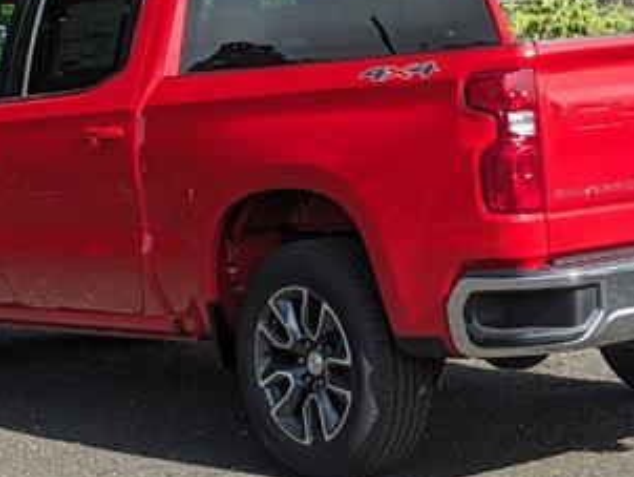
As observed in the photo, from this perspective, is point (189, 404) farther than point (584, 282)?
Yes

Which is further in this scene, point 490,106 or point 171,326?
point 171,326

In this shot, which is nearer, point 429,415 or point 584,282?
point 584,282

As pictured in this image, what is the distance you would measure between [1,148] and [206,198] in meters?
1.39

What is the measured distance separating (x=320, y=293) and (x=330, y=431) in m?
0.48

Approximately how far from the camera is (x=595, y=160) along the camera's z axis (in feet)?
20.5

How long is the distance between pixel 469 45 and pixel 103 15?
1511mm

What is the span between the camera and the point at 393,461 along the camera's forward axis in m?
6.70

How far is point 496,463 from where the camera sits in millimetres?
7071

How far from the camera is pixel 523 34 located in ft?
65.9

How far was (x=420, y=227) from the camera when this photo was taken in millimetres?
6343

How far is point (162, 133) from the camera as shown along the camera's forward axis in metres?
7.30

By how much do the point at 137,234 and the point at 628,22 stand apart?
45.7 feet

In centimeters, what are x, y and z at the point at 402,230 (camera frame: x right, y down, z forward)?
(28, -3, 640)

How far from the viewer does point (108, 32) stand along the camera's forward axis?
25.5 feet

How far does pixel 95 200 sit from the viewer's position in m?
7.64

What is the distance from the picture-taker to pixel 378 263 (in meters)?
6.51

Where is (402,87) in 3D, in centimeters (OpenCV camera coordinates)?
(28, -49, 632)

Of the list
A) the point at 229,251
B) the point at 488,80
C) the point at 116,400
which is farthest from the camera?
the point at 116,400

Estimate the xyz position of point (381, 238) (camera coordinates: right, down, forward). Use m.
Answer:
(0.21, 0.00, 6.47)

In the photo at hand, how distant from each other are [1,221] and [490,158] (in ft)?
9.18

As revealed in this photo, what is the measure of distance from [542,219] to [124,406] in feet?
9.85

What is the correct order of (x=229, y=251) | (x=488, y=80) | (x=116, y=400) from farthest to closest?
(x=116, y=400) → (x=229, y=251) → (x=488, y=80)
